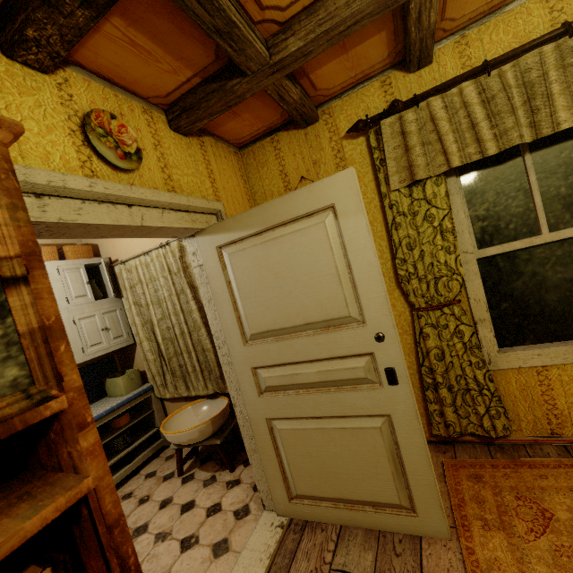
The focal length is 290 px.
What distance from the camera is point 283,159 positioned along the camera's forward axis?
252 cm

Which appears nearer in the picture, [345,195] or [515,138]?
[345,195]

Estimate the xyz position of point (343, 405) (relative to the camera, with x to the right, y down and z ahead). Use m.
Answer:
(0.34, 0.71, 1.71)

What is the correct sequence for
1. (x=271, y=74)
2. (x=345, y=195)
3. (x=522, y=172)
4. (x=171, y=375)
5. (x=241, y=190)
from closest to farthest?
(x=345, y=195)
(x=271, y=74)
(x=522, y=172)
(x=241, y=190)
(x=171, y=375)

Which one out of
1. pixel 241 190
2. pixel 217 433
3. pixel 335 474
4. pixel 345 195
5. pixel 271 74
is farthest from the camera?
pixel 217 433

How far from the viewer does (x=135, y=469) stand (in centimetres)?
325

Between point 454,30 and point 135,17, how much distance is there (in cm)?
195

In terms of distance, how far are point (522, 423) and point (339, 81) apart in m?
2.84

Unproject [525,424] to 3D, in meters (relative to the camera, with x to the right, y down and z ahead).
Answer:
(1.75, 1.01, 2.09)

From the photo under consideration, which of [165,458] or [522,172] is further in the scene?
[165,458]

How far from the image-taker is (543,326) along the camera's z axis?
6.67ft

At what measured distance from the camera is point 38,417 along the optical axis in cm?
61

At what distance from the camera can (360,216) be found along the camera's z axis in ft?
4.93

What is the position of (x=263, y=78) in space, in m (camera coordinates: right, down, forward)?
(-0.13, -1.20, 1.65)

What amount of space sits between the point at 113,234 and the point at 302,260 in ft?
3.32

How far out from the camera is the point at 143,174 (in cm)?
161

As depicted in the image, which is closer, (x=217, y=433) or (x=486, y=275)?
(x=486, y=275)

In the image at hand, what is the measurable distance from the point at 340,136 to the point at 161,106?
1.32 meters

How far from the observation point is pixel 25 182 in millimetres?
1026

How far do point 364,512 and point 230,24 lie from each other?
2.70 meters

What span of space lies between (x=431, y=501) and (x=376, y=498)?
0.31 metres

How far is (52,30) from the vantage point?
1.08 meters

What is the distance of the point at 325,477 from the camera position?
1838 millimetres
